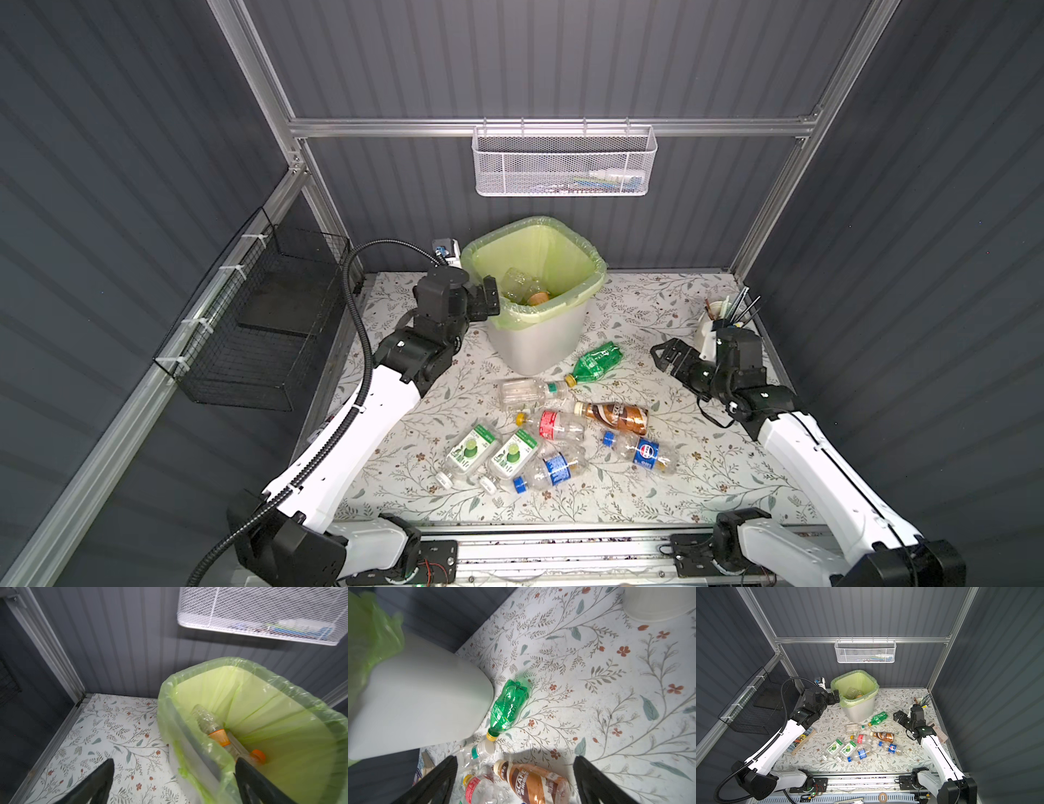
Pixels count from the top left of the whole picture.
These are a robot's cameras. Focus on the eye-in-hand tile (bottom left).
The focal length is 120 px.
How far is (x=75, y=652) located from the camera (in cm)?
45.4

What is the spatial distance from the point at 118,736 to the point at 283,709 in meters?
0.492

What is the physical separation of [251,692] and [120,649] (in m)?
0.437

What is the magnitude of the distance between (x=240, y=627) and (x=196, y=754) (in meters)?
0.273

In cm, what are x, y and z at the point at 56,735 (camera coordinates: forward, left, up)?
(47.8, 46.0, -14.8)

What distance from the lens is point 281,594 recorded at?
0.927 ft

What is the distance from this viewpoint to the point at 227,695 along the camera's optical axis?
352 mm

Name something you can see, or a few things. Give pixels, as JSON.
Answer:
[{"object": "clear orange-label bottle", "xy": [216, 734]}]

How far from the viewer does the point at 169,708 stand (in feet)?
0.576

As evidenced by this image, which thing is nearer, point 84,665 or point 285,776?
point 285,776

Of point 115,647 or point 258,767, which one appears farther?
point 115,647

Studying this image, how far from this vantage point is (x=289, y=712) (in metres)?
0.250

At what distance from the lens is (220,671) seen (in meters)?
0.299

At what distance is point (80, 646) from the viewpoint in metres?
0.436

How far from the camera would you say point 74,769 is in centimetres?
37.2

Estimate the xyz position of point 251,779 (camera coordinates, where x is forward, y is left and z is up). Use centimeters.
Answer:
(7.5, -4.8, -4.9)

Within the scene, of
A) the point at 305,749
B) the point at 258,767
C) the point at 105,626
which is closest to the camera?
the point at 305,749

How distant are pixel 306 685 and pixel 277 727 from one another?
0.483 meters
